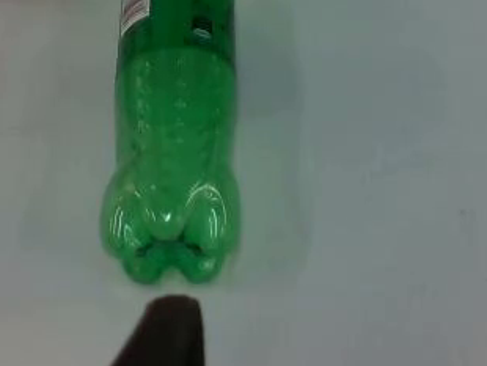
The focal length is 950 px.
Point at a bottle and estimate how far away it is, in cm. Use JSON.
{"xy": [172, 200], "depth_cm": 40.7}
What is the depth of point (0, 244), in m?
0.454
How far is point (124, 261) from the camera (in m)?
0.426
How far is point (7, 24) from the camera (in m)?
0.547
